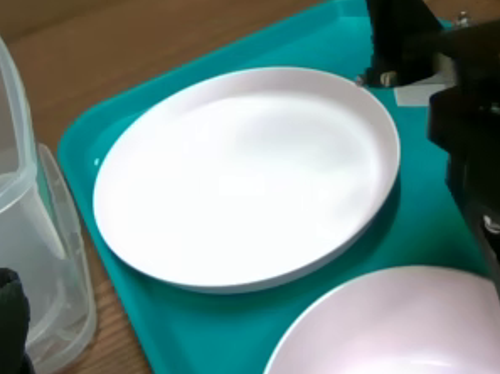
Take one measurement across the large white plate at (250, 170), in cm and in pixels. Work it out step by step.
Physical size ≈ 18.2 cm
Edges: (97, 218), (397, 143)
Apparent size = √((397 - 97)² + (218 - 143)²) = 309 px
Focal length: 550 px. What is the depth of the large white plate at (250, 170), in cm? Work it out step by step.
Distance = focal length · physical size / apparent size = 550 · 18.2 / 309 = 32.4 cm
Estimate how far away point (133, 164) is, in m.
0.355
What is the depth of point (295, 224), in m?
0.307
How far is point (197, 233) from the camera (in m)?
0.314
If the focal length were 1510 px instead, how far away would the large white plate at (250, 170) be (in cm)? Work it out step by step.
Distance = focal length · physical size / apparent size = 1510 · 18.2 / 309 = 88.9 cm
